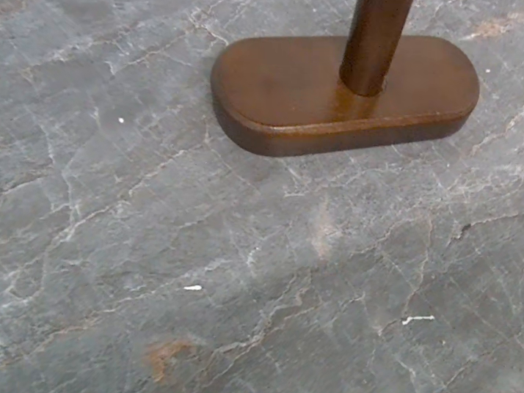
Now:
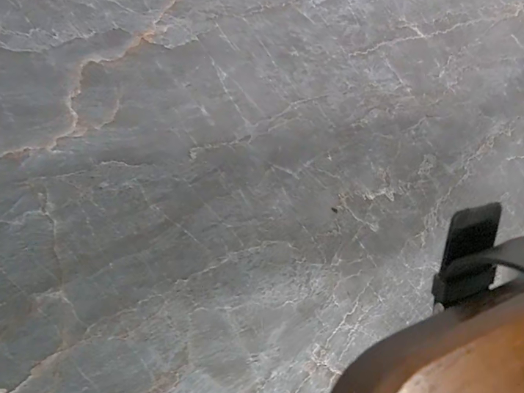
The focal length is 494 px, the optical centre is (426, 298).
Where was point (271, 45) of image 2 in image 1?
out of view
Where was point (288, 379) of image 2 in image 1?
[158, 32]
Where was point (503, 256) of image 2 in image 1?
moved
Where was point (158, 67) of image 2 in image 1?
out of view
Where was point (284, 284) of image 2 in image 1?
out of view
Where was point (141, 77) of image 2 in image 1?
out of view
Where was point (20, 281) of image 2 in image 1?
out of view
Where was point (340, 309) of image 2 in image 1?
out of view
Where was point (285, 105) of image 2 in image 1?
out of view
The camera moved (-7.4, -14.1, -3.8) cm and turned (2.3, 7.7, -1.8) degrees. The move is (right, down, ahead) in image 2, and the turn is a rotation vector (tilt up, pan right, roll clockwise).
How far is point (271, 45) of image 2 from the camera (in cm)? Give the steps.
Same point in image 1: out of view, so can't triangulate
Depth by eye ≈ 29.5 cm
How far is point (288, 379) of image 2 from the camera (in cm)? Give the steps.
Same point in image 1: (158, 32)
Lens distortion: small, but non-square pixels can throw off triangulation
Depth by eye ≈ 23.9 cm
